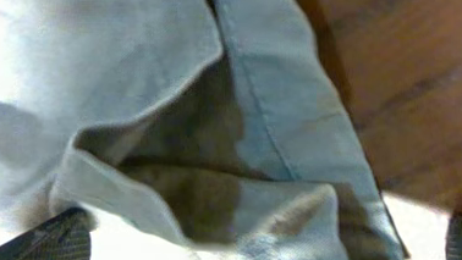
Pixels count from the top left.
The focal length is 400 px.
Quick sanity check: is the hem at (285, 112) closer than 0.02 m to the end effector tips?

no

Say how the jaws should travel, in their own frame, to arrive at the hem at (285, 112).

right 0.004 m, up 0.033 m, forward 0.005 m

